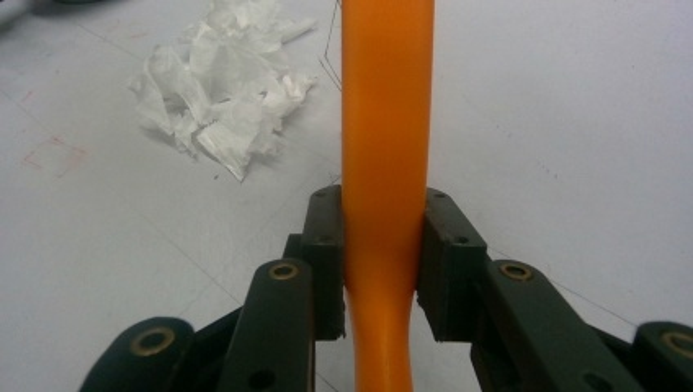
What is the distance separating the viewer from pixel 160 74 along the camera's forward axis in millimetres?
277

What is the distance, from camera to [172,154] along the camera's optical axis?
233 mm

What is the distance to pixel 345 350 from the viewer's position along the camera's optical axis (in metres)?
0.153

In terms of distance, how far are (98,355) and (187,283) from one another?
49 millimetres

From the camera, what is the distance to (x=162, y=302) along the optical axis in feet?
0.578

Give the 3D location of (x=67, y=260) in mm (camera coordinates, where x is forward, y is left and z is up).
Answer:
(198, 157, -37)

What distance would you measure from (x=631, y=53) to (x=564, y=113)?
72mm

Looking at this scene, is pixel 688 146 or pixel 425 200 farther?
pixel 688 146

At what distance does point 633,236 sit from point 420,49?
0.152 m

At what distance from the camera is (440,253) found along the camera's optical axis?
0.077 meters

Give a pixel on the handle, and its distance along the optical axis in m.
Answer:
(384, 164), 0.086 m

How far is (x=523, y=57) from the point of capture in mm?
237

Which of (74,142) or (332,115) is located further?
(74,142)

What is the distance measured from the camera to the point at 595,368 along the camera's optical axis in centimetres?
4.8

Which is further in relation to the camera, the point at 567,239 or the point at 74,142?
the point at 74,142

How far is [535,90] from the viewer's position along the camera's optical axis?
220 millimetres

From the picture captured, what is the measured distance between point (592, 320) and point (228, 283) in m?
0.164

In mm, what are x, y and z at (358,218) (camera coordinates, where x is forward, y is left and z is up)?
(89, -3, -6)
